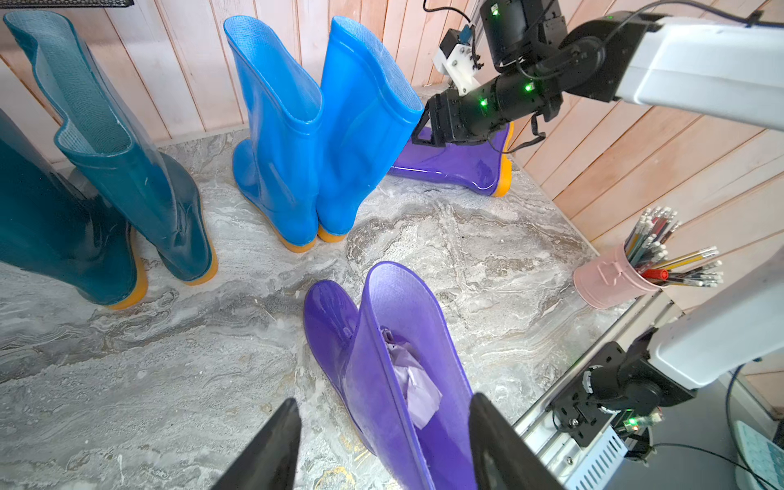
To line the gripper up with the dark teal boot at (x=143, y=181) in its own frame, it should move 20.0 centimeters to the left and 3.4 centimeters up.
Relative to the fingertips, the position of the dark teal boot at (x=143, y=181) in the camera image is higher.
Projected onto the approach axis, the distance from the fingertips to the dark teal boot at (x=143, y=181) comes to 16.5 centimeters.
